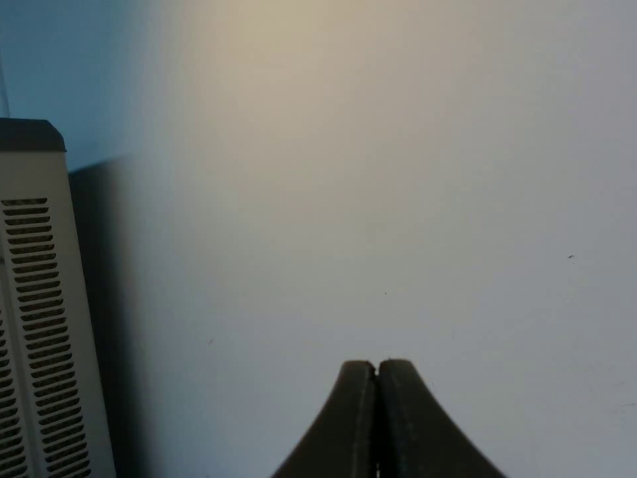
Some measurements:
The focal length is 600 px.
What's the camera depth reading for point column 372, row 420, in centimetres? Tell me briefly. About 9.3cm.
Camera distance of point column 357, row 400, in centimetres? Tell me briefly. Approximately 9.6cm.
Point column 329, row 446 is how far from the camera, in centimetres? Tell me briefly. That's 8.3cm.
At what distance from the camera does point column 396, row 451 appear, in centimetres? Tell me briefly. Close to 8.3cm.
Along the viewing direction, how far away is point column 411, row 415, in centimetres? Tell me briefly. Its depth is about 9.1cm.
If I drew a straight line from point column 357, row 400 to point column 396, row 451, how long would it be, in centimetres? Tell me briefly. About 1.4cm.
